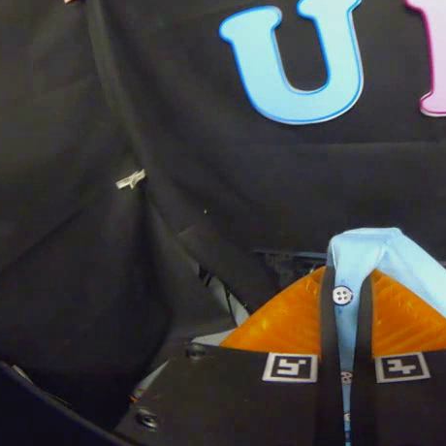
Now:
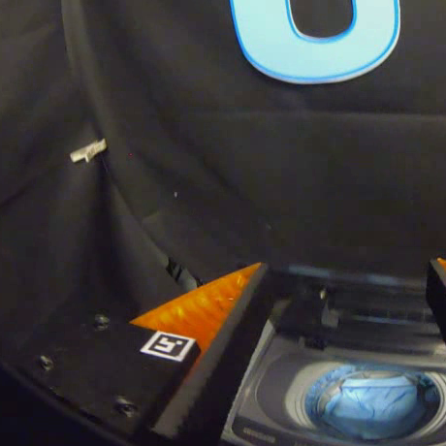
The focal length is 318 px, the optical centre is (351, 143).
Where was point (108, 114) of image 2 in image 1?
[145, 150]
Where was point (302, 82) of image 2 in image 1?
[297, 124]
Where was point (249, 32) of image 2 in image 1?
[254, 88]
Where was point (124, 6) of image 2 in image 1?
[150, 63]
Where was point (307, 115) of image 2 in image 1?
[304, 147]
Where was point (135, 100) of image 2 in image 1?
[168, 137]
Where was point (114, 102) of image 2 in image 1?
[150, 141]
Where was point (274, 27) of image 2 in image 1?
[272, 85]
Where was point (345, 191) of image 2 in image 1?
[339, 202]
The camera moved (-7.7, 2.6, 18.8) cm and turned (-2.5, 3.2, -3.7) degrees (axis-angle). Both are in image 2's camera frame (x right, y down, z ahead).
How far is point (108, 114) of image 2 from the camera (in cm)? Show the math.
Same point in image 1: (145, 150)
Lens distortion: too large to triangulate
Estimated depth: about 66.0 cm
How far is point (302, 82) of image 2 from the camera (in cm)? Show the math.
Same point in image 1: (297, 124)
Lens distortion: too large to triangulate
Estimated depth: about 55.5 cm
